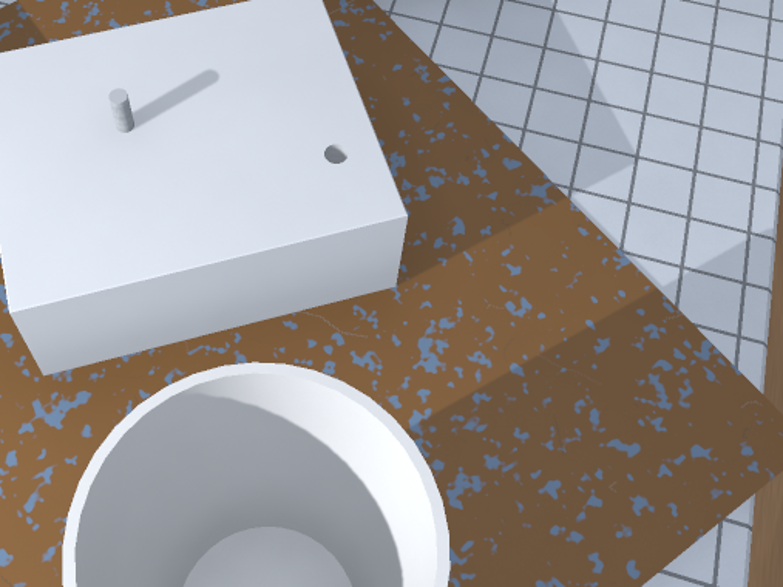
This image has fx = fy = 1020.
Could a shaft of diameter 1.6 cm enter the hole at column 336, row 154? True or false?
False.
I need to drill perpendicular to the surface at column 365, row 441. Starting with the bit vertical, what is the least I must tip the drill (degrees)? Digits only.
82
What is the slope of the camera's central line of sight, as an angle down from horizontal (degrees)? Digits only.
62
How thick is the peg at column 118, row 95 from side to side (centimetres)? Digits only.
0.7
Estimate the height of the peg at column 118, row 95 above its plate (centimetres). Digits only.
1.7
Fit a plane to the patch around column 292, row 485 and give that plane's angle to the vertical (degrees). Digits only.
8
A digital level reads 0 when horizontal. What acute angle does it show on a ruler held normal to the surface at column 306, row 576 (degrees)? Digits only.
90
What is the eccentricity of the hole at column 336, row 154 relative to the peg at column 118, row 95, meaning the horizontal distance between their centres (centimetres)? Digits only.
7.6
